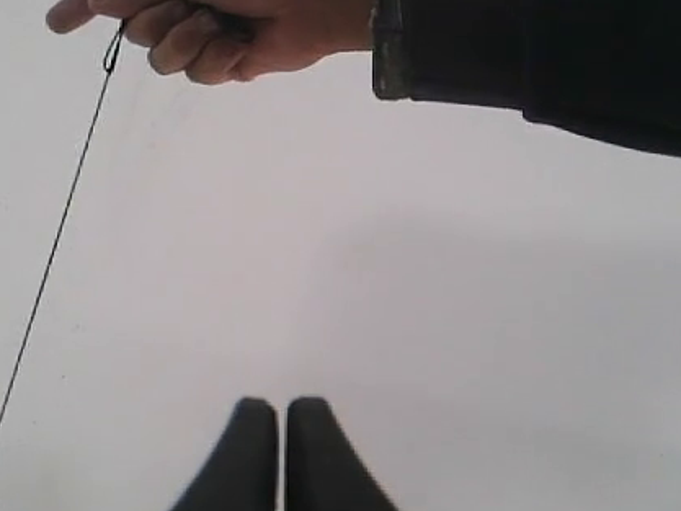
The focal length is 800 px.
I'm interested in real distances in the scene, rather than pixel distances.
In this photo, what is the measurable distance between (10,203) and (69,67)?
15.3cm

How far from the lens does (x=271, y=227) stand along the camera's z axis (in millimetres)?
735

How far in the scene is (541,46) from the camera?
0.348 meters

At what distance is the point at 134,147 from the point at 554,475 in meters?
0.481

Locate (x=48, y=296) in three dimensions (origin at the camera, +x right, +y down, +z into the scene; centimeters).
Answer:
(-28.1, 3.9, 76.3)

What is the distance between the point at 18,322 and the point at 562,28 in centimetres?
60.4

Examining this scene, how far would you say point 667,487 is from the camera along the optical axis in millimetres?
630

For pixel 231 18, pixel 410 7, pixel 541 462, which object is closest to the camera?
pixel 410 7

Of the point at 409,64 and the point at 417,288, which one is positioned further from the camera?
the point at 417,288

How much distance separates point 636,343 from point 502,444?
0.133 m

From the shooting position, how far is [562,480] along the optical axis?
643 mm

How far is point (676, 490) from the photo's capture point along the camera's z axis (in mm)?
628

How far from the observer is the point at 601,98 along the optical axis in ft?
1.131

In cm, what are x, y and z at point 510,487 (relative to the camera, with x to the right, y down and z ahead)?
(13.3, 18.2, 64.8)

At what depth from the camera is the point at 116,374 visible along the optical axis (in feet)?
2.399

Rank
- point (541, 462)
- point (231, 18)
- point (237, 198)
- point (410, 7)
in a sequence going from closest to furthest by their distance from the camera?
1. point (410, 7)
2. point (231, 18)
3. point (541, 462)
4. point (237, 198)

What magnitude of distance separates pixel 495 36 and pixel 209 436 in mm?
465

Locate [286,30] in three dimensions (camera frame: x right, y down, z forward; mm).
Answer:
(-28, -118, 419)

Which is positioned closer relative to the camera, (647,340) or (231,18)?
(231,18)

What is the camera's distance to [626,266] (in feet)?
2.203

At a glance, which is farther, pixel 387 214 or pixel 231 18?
pixel 387 214

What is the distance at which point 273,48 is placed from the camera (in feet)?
1.409

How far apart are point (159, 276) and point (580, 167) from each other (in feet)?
1.271
